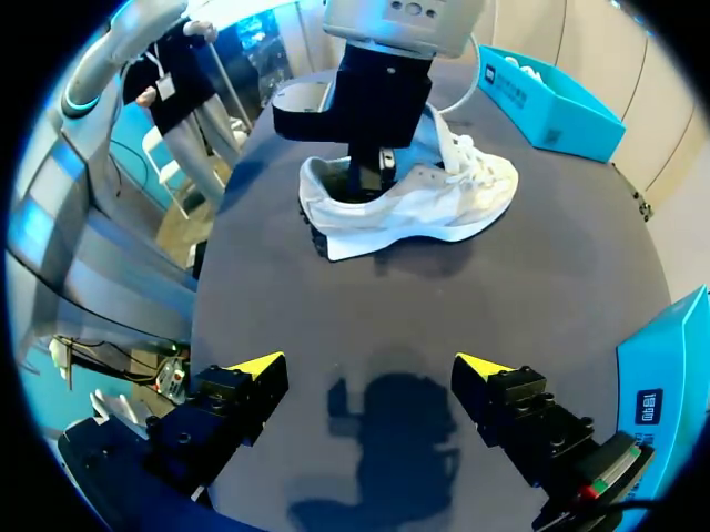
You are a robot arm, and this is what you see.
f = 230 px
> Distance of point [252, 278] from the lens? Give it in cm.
29.8 centimeters
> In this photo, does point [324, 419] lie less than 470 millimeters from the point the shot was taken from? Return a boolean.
true
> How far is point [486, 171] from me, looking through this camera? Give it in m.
0.238 meters
